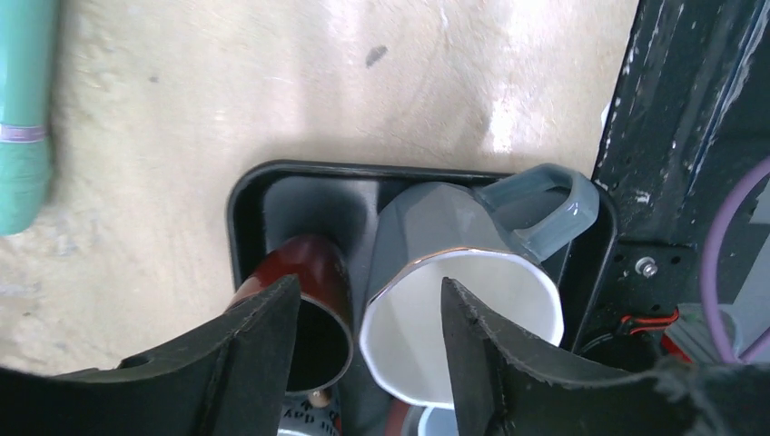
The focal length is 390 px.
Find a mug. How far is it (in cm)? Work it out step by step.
Pixel: (442, 240)
Endpoints: (371, 265), (558, 297)
Span in the image = √((558 − 371)² + (297 − 265)²) = 190 px
True span ≈ 7.7 cm
Distance = focal length × true span ÷ span in the image = 390 × 7.7 ÷ 190 = 15.8 cm
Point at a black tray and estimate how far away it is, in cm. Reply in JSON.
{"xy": [295, 197], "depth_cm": 25.0}
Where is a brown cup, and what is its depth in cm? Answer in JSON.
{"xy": [306, 258], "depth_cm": 20.9}
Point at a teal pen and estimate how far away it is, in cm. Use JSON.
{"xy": [33, 82], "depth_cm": 19.6}
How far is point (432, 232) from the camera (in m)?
0.16
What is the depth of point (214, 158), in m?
0.24
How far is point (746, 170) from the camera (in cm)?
24.3
